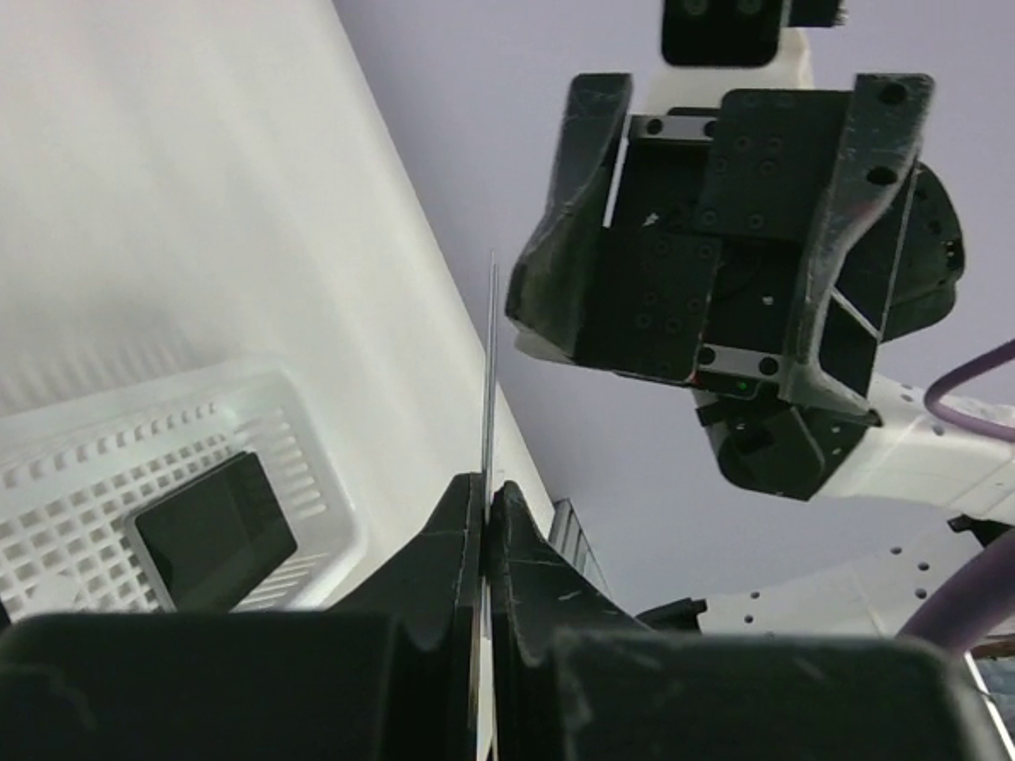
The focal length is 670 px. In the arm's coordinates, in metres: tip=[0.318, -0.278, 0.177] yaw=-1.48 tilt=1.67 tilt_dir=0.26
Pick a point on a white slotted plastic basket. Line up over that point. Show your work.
White slotted plastic basket: at (33, 492)
Going straight down, the gripper lands at: (25, 674)
Offset right in the picture ~ -0.031 m
Offset up in the picture ~ 0.049 m
Picture right, in the arm's axes = (cos(yaw), sin(yaw)) = (cos(-1.48), sin(-1.48)) = (0.091, -0.996)
Picture up, in the arm's axes = (-sin(yaw), cos(yaw)) = (0.996, 0.091)
Move = offset right * picture right + offset up * picture up = -0.031 * (0.091, -0.996) + 0.049 * (0.996, 0.091) = (0.046, 0.035) m
Goal = tip + move = (0.318, -0.278) + (0.046, 0.035) = (0.364, -0.243) m
Length of the move = sqrt(0.046**2 + 0.035**2) = 0.058 m
Already lined up (within 0.02 m)? 0.058 >= 0.02, so no
